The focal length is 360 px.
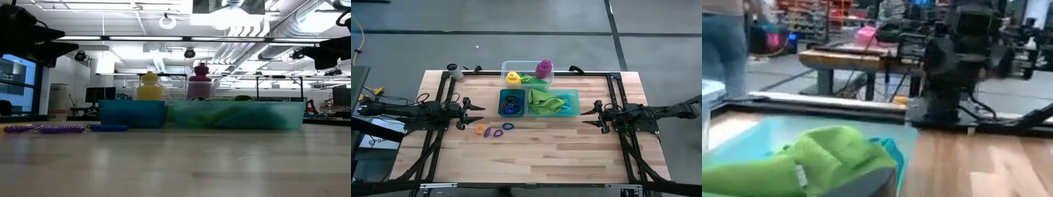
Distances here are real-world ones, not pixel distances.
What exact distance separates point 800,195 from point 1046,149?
0.447 metres

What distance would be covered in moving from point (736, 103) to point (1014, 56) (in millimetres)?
499

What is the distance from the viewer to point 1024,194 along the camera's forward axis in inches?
17.05

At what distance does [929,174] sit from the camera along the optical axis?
0.474 metres

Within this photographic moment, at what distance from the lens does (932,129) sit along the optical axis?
0.630 m

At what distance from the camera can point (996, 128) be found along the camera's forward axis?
2.064ft

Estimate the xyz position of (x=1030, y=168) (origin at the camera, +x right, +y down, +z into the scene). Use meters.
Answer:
(0.229, 0.105, 0.506)

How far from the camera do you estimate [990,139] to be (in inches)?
23.81

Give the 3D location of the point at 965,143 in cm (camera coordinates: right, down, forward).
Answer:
(14.7, 7.4, 58.5)

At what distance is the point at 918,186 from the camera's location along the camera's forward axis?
0.441 m

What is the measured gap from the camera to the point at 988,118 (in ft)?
2.130

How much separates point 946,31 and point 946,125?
0.636ft

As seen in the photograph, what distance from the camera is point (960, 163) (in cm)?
50.4

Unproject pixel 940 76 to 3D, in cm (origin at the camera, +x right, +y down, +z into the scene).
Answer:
(9.5, -3.4, 54.4)

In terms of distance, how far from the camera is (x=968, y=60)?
1.614ft
